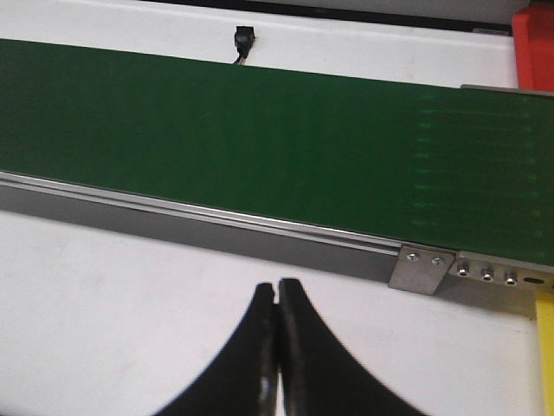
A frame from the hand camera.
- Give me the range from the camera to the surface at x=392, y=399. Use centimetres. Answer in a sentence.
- The camera is separated from the surface at x=392, y=399 by 6 centimeters.
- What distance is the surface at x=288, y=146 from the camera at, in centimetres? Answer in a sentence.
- The scene depth at the surface at x=288, y=146 is 32 centimeters.
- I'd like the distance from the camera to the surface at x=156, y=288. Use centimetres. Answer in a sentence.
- The depth of the surface at x=156, y=288 is 35 centimeters.
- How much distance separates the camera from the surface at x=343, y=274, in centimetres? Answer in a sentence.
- The surface at x=343, y=274 appears at a camera distance of 34 centimeters.
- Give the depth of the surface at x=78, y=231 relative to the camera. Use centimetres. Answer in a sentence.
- Looking through the camera, the surface at x=78, y=231 is about 38 centimeters away.
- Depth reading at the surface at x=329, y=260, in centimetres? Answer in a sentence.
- In this image, the depth of the surface at x=329, y=260 is roughly 34 centimeters.
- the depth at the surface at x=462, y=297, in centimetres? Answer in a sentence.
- In this image, the depth of the surface at x=462, y=297 is roughly 32 centimeters.
